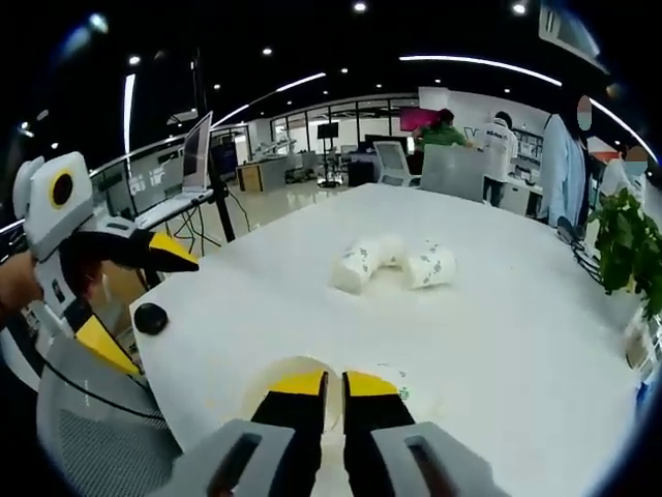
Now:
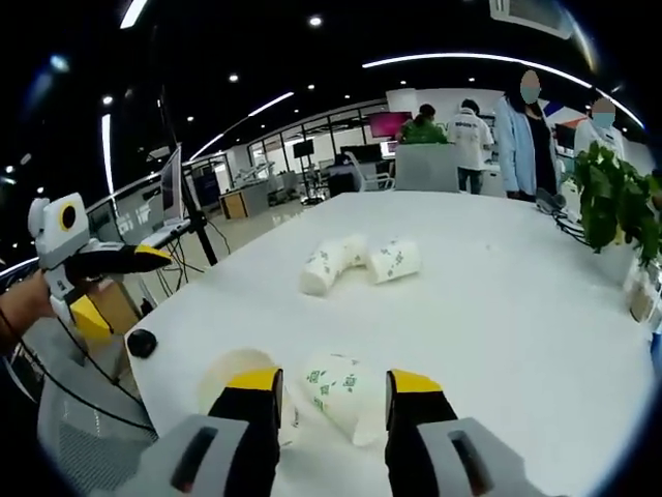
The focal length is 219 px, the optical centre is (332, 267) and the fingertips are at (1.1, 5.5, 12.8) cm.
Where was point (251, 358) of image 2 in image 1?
[300, 364]
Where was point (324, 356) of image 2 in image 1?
[372, 366]
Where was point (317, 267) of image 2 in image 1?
[355, 264]
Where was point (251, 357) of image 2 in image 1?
[300, 363]
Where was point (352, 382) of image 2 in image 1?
[405, 396]
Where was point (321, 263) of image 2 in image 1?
[360, 260]
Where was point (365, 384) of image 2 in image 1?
[415, 399]
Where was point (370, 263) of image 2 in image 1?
[408, 267]
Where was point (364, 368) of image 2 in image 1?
[412, 381]
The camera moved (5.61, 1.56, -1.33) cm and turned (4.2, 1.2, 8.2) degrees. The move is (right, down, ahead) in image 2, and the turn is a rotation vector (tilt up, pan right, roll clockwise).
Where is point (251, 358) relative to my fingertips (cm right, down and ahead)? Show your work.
Match in image 1: (300, 364)
Lens distortion: too large to triangulate
Depth ~ 16.0 cm
Right of the camera ~ -6.7 cm
Down from the camera ~ 7.5 cm
Offset = (right, down, depth) - fingertips = (-6.7, 7.5, 16.0) - (1.1, 5.5, 12.8) = (-7.8, 2.0, 3.2) cm
Between the fingers? no
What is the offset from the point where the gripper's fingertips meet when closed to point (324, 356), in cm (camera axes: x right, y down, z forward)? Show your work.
Match in image 1: (372, 366)
Lens distortion: too large to triangulate
Depth ~ 19.7 cm
Right of the camera ~ -0.8 cm
Down from the camera ~ 8.5 cm
Offset = (right, down, depth) - fingertips = (-0.8, 8.5, 19.7) - (1.1, 5.5, 12.8) = (-1.9, 3.0, 6.9) cm
Between the fingers? no
